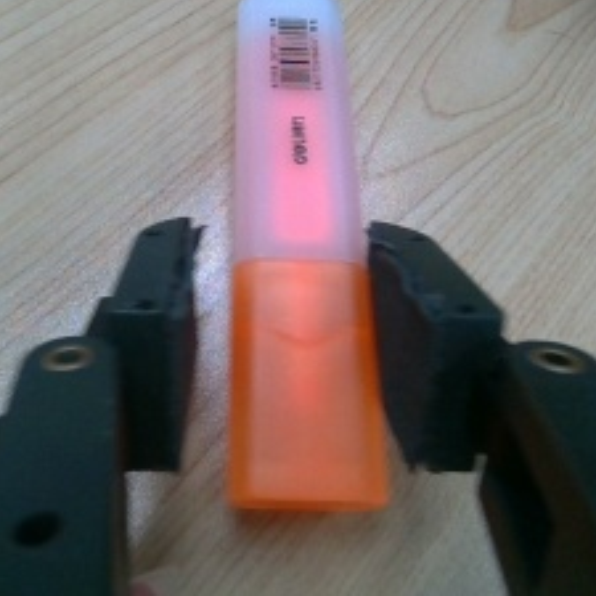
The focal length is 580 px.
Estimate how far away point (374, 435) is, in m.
0.087
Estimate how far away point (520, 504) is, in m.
0.067
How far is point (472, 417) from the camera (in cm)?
7.6
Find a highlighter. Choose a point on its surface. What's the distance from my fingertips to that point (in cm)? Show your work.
Where the fingertips would meet: pixel (295, 288), depth ≈ 11.2 cm
Highlighter: pixel (308, 464), depth ≈ 8.5 cm
Forward = object depth - fingertip depth = 8.5 - 11.2 = -2.7 cm
Right of the fingertips ≈ 0.0 cm
Down from the fingertips ≈ 2.6 cm
Straight-line distance = √(forward² + right² + down²) = √((-2.7)² + 0.0² + 2.6²) = 3.7 cm
